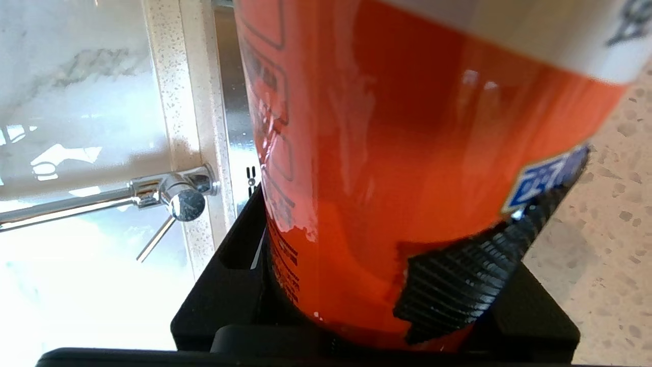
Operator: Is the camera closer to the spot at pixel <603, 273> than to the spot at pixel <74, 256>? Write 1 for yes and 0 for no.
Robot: 1
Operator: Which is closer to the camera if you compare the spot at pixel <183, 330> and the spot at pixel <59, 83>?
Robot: spot at pixel <183, 330>
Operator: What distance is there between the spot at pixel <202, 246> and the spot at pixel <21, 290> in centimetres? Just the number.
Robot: 23.7
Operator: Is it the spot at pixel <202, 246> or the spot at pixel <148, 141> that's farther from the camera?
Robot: spot at pixel <202, 246>
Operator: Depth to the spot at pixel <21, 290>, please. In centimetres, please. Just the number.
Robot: 43.6
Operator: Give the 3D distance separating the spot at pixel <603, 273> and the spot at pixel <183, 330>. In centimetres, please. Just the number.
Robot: 14.9
